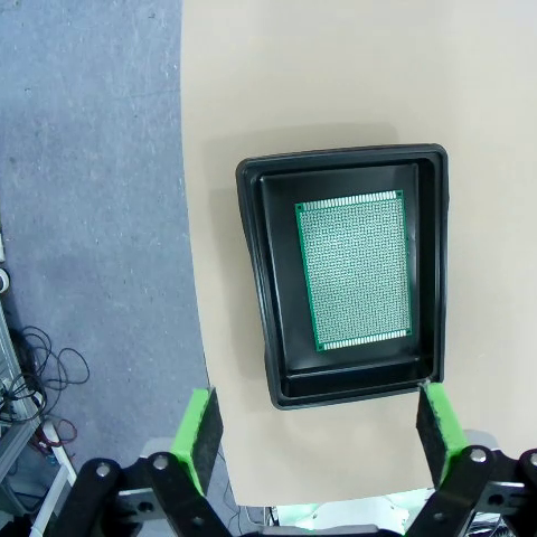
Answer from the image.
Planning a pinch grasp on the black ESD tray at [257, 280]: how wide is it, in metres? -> 0.131m
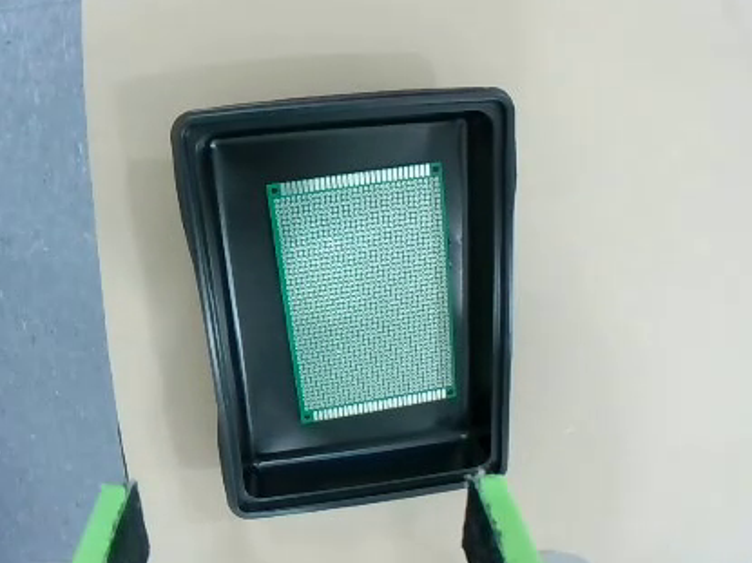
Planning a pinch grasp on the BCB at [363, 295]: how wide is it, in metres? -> 0.079m
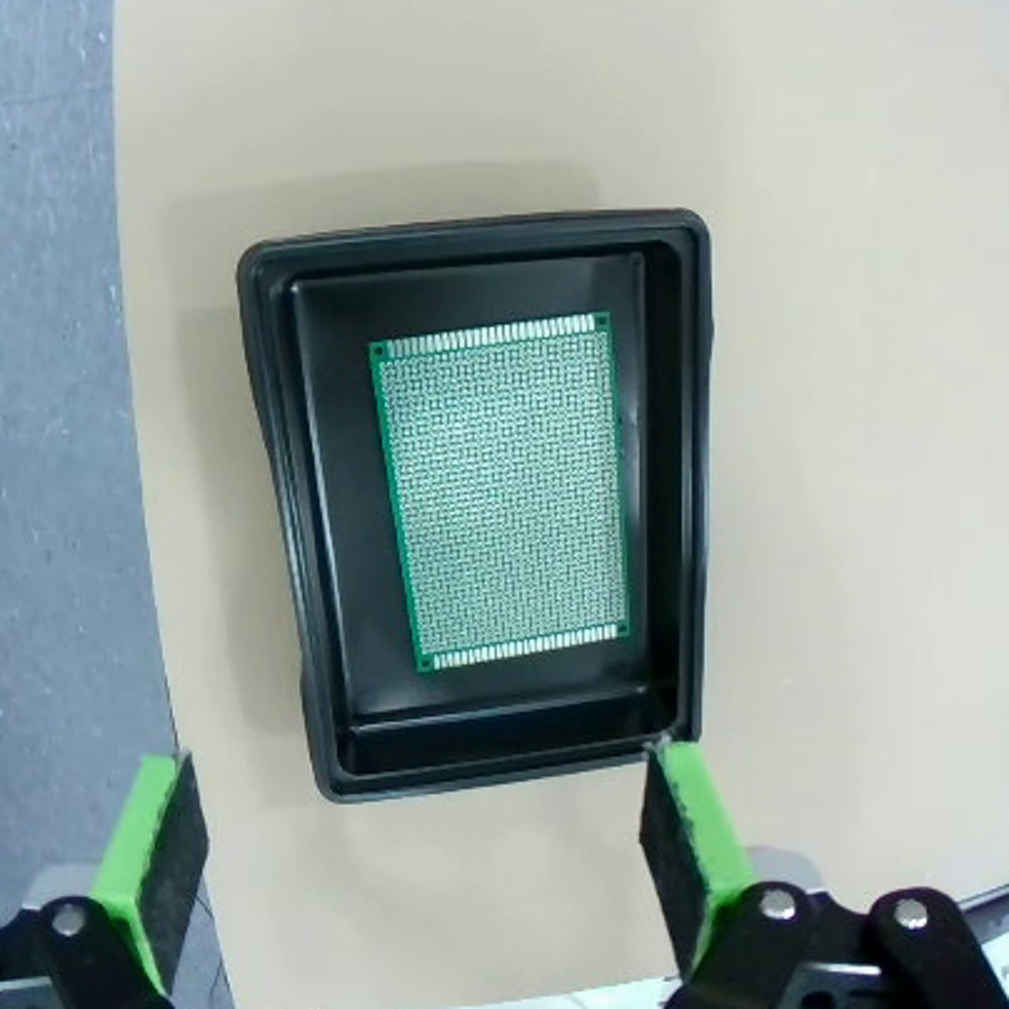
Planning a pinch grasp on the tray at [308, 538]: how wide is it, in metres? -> 0.131m
